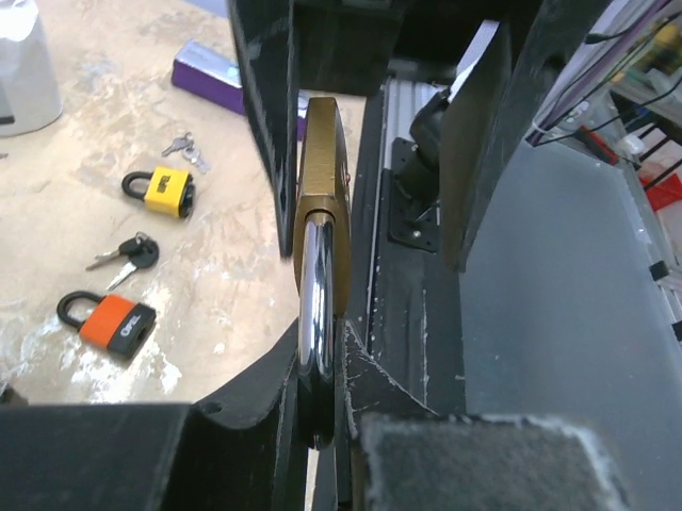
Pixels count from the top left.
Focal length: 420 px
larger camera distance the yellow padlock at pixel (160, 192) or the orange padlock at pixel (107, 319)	The yellow padlock.
